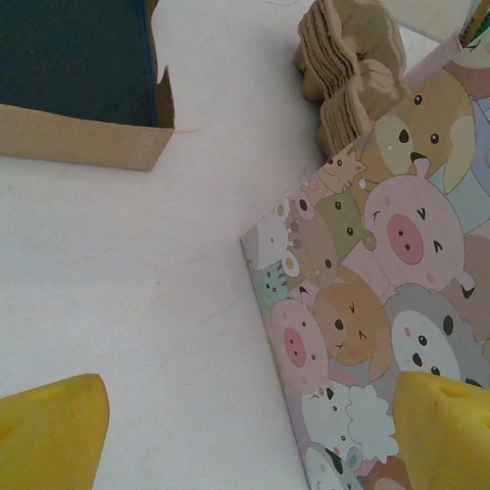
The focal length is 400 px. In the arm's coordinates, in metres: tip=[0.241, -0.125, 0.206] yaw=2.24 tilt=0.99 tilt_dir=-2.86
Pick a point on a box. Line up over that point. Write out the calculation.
Box: pixel (40, 79)
Spot straight below the gripper: (94, 418)
Gap right in the picture ≈ -0.075 m
Gap up in the picture ≈ 0.226 m
Picture right, in the arm's axes = (cos(yaw), sin(yaw)) = (cos(2.24), sin(2.24)) = (-0.620, 0.784)
Picture up, in the arm's axes = (-sin(yaw), cos(yaw)) = (-0.784, -0.620)
Move = gap right · picture right + gap up · picture up = -0.075 · (-0.620, 0.784) + 0.226 · (-0.784, -0.620) = (-0.131, -0.199) m
Target = tip + move = (0.241, -0.125) + (-0.131, -0.199) = (0.110, -0.324) m
Distance to move = √((-0.131)² + (-0.199)²) = 0.238 m
Lined up before the move (within 0.02 m)? 0.238 ≥ 0.02, so no
